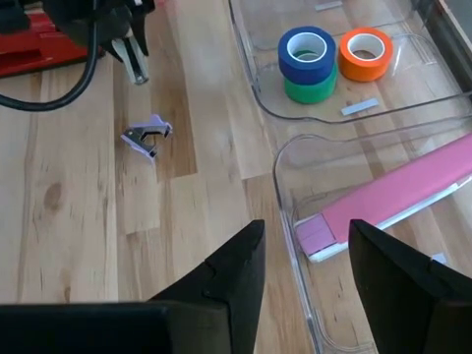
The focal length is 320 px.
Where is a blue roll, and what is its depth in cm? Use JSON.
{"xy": [307, 47], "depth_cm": 35.2}
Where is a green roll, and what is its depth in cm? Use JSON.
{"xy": [305, 93], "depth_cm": 35.7}
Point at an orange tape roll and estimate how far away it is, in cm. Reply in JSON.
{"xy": [364, 39], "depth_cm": 37.9}
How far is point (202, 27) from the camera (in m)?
0.427
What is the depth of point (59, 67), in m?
0.403
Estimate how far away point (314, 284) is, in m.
0.291
